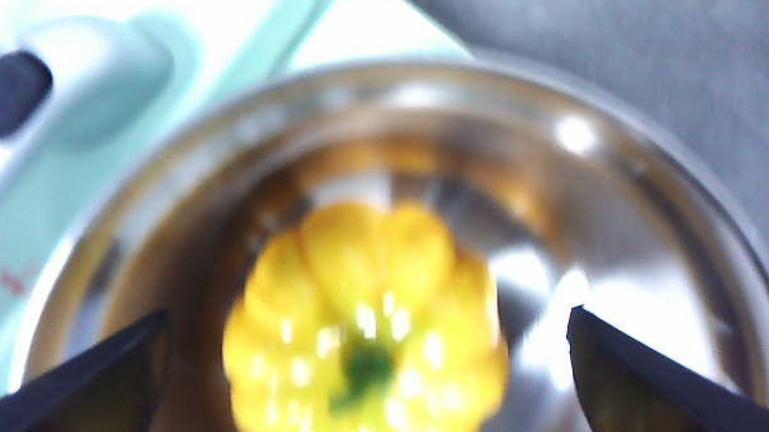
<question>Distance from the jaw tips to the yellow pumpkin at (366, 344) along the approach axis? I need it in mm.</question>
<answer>around 15 mm</answer>
